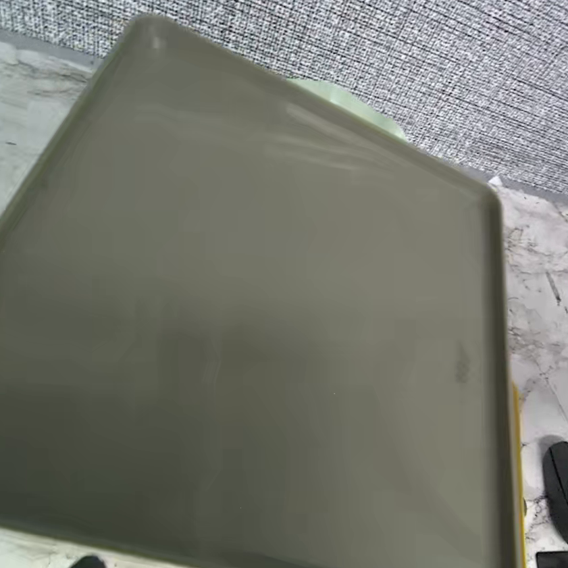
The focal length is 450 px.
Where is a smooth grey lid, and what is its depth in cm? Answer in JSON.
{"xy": [202, 375], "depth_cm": 15.3}
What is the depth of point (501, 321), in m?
0.21
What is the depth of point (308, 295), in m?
0.18
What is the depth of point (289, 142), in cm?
20.6
